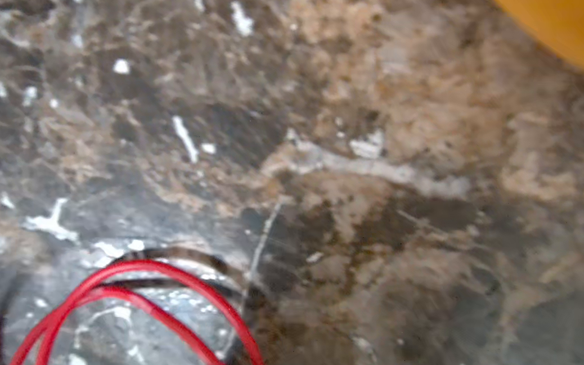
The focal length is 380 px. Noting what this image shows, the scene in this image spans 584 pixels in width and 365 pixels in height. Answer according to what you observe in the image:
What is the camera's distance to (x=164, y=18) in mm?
85

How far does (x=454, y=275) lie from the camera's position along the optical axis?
8.7cm

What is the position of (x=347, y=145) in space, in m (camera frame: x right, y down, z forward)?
(0.012, -0.007, 0.085)

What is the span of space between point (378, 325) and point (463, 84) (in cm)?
5.5

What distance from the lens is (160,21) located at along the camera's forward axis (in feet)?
0.279

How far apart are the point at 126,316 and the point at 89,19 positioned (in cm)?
6.8

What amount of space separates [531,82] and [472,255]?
36 mm

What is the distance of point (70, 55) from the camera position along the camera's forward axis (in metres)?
0.088

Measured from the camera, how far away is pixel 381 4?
0.081 metres

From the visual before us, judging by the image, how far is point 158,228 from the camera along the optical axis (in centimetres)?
9.2

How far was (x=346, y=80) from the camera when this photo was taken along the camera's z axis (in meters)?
0.083

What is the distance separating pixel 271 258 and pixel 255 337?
0.80 inches

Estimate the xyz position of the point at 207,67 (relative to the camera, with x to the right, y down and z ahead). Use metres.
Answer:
(-0.019, -0.023, 0.086)

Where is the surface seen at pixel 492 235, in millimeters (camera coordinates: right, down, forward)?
(45, 12, 85)

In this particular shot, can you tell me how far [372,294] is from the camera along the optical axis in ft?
0.293

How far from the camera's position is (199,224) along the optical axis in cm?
9.1

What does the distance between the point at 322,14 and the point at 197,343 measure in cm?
7.8

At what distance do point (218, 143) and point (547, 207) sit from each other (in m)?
0.074
